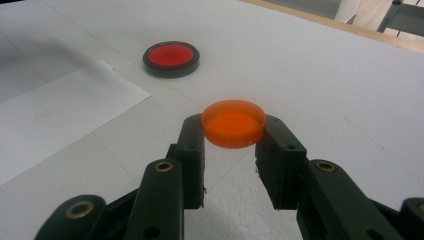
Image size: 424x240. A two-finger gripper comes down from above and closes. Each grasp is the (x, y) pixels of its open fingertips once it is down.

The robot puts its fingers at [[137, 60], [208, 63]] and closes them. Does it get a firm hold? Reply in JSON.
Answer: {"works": true}

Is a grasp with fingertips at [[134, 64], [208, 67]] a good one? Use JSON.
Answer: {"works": true}

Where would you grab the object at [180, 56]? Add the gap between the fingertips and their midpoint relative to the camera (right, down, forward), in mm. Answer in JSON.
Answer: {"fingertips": [[135, 64], [207, 57]], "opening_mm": 90, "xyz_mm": [-49, -74, 273]}

